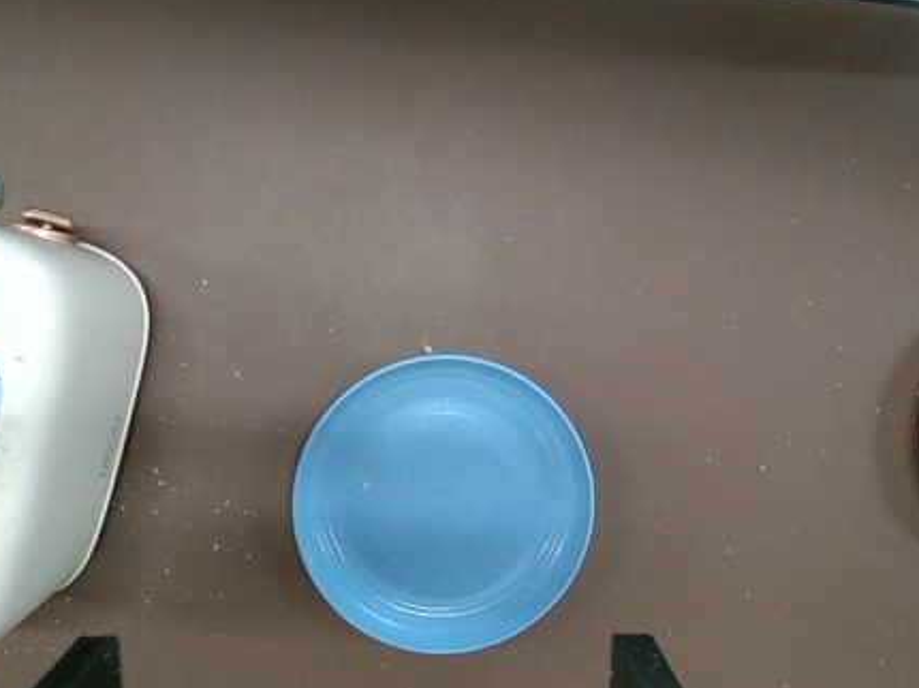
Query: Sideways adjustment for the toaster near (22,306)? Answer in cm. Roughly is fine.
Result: Left 18 centimetres.
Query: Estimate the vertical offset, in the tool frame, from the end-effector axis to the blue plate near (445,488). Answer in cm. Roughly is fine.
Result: Down 7 centimetres.
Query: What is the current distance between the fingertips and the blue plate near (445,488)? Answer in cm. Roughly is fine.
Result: 40 centimetres.
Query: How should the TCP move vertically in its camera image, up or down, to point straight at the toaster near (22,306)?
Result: Up.
